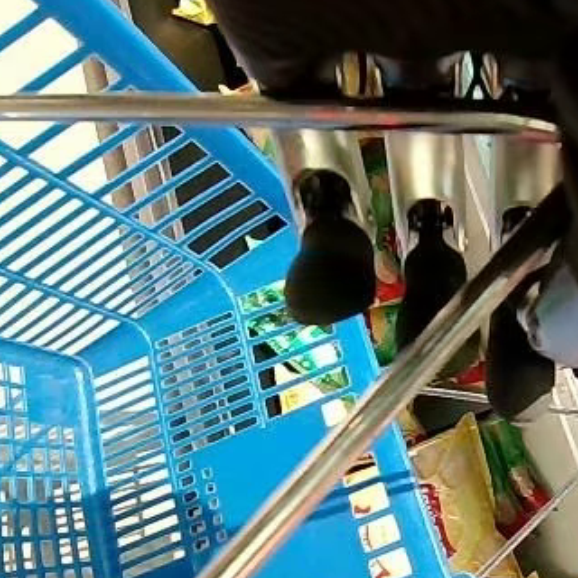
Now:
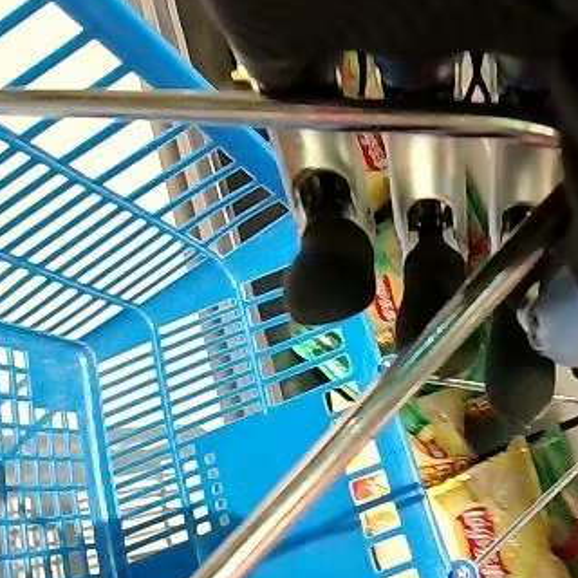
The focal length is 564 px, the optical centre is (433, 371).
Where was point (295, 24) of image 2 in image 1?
on the gripper
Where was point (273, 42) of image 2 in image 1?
on the gripper
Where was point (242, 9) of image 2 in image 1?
on the gripper
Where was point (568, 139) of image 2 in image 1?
on the gripper
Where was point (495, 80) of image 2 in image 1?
on the gripper
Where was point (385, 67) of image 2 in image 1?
on the gripper
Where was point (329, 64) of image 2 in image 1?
on the gripper
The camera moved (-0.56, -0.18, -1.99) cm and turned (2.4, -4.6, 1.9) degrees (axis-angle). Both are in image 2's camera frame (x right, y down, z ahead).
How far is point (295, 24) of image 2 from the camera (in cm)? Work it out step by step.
Same point in image 1: it moves with the camera, so can't triangulate
Depth by eye ≈ 7.1 cm
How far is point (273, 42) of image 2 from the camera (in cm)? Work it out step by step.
Same point in image 1: it moves with the camera, so can't triangulate
Depth by eye ≈ 7.6 cm
